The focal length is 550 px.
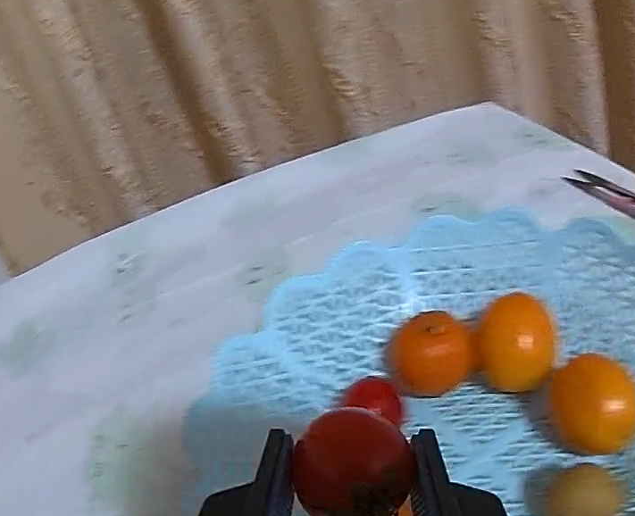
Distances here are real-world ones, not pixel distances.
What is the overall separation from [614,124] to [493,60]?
0.262 meters

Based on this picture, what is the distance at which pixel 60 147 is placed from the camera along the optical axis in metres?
0.645

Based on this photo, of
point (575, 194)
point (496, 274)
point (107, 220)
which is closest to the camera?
point (496, 274)

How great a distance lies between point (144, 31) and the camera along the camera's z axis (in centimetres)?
65.1

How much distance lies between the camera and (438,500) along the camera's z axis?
0.089m

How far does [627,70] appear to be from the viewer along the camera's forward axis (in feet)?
2.397

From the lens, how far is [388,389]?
8.99 inches

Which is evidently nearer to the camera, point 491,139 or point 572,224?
point 572,224

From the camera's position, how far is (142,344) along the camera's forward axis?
0.356 m

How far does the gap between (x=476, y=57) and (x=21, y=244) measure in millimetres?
670

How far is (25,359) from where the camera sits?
392mm

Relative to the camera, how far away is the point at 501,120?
48.4 cm

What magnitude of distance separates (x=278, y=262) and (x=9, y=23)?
0.479 m

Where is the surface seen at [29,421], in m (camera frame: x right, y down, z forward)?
(-0.197, 0.106, 0.324)

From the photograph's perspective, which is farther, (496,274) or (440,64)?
(440,64)

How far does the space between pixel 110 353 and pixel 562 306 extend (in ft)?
0.949

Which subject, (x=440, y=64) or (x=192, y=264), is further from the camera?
(x=440, y=64)

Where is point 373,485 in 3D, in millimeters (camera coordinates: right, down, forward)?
(11, 45, 103)

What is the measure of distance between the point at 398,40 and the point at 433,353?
2.028 ft

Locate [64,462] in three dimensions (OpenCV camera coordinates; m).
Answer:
(-0.150, 0.116, 0.281)

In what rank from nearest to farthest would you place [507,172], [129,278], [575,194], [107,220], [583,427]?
[583,427]
[575,194]
[507,172]
[129,278]
[107,220]

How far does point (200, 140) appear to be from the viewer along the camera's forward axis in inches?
28.87

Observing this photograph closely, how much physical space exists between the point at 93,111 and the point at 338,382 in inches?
18.49
